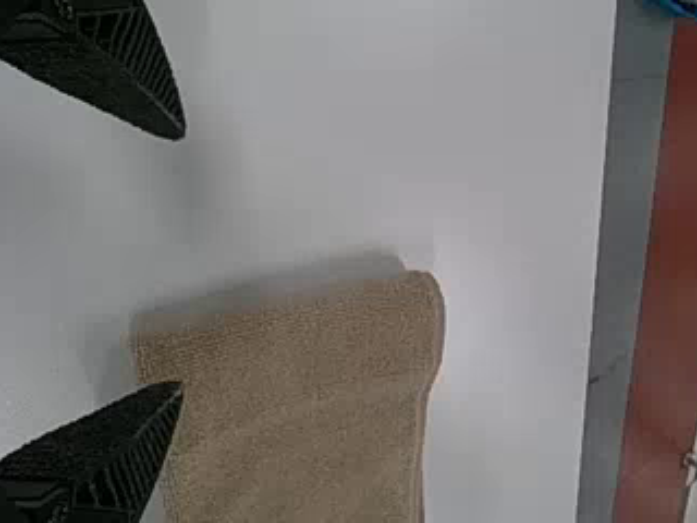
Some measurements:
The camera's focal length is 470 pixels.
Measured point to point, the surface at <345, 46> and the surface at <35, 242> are 0.174 m apart.
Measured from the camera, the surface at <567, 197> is 0.359 m away.
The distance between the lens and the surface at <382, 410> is 0.308 m.
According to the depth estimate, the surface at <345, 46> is 0.248 m from the camera.
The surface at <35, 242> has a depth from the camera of 0.211 m.
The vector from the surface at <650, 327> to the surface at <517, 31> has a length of 2.290 m.
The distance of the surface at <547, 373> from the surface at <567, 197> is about 0.159 m.
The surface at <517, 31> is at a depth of 0.295 m.
